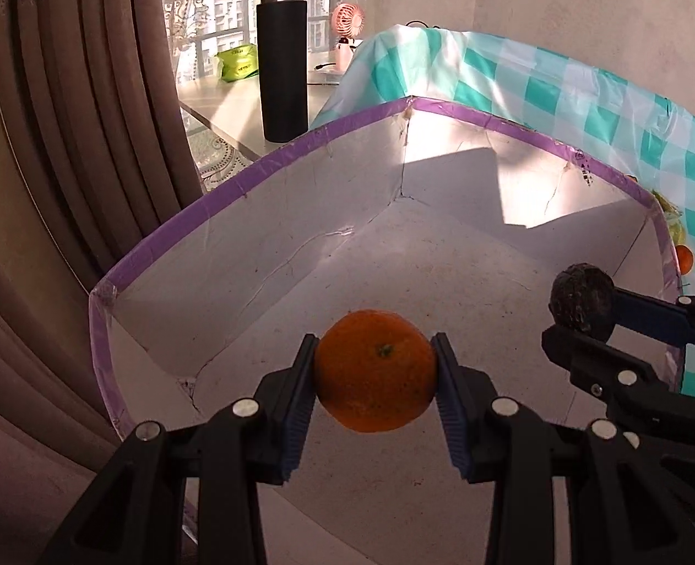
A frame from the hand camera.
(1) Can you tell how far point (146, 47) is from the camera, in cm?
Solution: 43.6 cm
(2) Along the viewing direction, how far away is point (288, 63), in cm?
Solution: 36.1 cm
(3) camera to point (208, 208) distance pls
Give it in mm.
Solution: 187 mm
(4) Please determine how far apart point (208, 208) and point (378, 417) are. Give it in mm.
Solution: 153 mm
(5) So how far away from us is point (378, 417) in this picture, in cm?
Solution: 9.6 cm
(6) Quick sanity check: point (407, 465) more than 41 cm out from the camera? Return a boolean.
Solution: False
